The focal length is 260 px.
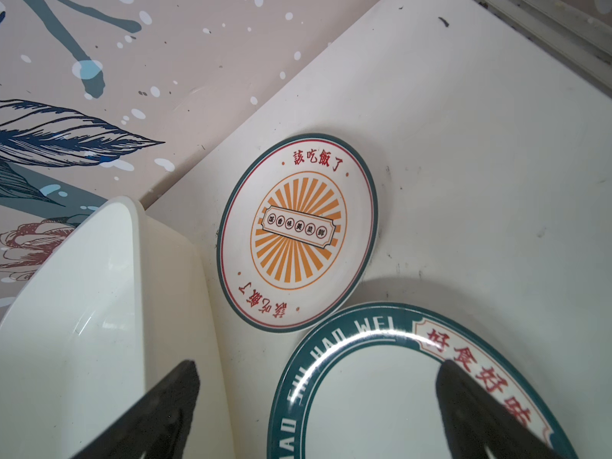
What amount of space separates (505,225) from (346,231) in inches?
4.50

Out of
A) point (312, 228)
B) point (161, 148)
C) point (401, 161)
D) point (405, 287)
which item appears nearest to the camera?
point (405, 287)

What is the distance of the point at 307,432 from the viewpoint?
0.637 feet

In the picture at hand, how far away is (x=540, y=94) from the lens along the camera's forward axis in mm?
177

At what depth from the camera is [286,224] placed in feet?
0.865

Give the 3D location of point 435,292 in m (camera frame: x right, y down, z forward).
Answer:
(0.093, 0.042, 0.180)

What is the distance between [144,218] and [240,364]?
0.516ft

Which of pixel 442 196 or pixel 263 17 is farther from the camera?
pixel 263 17

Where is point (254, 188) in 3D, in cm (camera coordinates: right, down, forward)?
(-5.7, -4.3, 29.5)

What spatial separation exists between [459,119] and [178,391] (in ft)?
0.795

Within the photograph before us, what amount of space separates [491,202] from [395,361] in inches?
4.89

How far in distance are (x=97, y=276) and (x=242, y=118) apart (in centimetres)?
28.7

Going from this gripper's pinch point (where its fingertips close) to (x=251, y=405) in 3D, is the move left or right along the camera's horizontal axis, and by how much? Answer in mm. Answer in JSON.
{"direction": "left", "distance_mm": 52}

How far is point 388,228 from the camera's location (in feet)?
0.694

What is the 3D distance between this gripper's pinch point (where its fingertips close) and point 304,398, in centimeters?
12.4

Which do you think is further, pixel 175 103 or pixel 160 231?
pixel 175 103

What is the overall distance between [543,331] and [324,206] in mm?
174

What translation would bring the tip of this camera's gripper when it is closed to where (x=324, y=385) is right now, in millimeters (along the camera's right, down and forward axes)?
(10, 60, 101)

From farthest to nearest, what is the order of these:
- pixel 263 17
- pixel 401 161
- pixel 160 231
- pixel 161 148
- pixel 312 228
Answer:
1. pixel 161 148
2. pixel 263 17
3. pixel 160 231
4. pixel 312 228
5. pixel 401 161

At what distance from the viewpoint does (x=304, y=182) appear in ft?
0.874

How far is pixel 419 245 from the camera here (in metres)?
0.194

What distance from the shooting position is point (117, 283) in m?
0.379

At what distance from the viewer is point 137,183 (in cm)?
41.2

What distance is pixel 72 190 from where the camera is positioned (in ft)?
1.293

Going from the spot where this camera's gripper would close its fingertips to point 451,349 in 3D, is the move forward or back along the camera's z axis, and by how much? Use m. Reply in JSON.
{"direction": "forward", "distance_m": 0.061}

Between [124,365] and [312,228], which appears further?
[124,365]

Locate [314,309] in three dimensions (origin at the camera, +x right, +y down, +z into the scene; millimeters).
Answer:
(8, 61, 212)
